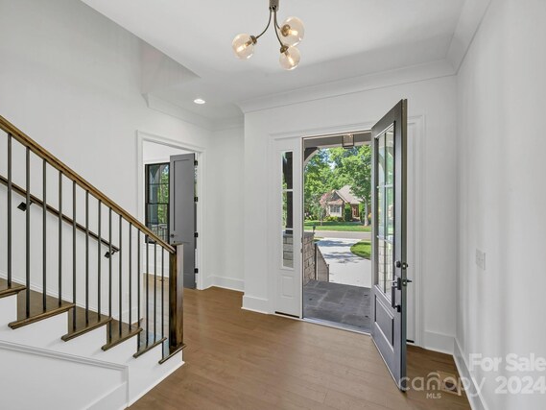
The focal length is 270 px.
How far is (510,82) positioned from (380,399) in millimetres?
2281

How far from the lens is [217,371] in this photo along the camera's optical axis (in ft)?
7.73

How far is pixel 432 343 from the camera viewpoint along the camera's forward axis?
2.78 metres

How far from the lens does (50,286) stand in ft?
8.19

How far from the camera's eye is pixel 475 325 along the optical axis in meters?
2.07

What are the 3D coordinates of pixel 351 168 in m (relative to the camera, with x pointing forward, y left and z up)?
(8.66, -2.50, 1.17)

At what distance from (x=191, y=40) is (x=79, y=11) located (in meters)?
1.55

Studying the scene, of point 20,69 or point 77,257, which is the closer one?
point 20,69

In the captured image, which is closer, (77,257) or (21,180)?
(21,180)

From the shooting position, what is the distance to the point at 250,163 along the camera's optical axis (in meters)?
3.77

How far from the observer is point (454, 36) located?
233cm

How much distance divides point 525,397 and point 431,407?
36.7 inches

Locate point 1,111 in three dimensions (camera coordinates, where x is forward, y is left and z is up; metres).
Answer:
(2.18, 2.34, 0.80)

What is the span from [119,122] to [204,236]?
7.38ft

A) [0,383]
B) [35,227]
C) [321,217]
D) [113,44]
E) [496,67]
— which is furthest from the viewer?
[321,217]

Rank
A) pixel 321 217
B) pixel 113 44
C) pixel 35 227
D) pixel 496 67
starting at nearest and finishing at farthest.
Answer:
1. pixel 496 67
2. pixel 35 227
3. pixel 113 44
4. pixel 321 217

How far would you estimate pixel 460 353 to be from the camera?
8.08 feet

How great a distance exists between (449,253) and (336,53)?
2.28 meters

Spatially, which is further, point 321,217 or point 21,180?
point 321,217

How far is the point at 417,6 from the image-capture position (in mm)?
2011

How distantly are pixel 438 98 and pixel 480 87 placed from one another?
2.78 feet

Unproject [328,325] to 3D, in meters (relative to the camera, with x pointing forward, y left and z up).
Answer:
(3.29, -0.67, -1.48)

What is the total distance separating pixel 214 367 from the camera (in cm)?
241
